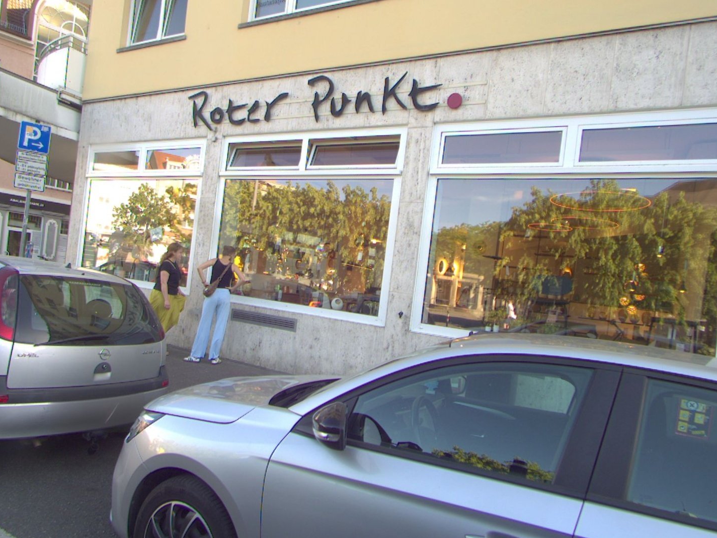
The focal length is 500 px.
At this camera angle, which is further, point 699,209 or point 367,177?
point 699,209

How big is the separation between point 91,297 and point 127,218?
7785 millimetres

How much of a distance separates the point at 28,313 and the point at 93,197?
7624 mm

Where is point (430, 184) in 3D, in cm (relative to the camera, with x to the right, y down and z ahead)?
(92, -104, 654)

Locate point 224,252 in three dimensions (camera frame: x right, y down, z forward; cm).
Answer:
(-203, -24, 740)

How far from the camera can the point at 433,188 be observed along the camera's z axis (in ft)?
21.4

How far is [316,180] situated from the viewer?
23.8 ft

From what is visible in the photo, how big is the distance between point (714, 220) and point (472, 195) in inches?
194

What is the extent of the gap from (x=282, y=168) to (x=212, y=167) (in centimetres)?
136

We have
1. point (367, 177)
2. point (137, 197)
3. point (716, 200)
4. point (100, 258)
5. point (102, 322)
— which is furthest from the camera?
point (137, 197)

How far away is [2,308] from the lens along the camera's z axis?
10.4 ft

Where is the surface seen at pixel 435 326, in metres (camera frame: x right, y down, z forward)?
(0.96, 0.70, 6.34)

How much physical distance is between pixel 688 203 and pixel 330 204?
9.70 metres

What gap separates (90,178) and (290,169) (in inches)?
191

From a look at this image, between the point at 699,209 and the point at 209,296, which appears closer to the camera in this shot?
the point at 209,296

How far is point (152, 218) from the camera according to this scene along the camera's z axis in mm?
11319

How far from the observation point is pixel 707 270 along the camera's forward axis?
25.4ft

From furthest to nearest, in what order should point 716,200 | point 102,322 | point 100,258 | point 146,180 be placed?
1. point 100,258
2. point 146,180
3. point 716,200
4. point 102,322

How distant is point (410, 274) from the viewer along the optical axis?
6521 millimetres

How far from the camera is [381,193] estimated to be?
12880 millimetres

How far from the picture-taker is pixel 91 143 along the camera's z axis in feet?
32.1

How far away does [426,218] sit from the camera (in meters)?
6.52

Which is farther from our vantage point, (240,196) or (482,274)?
(482,274)
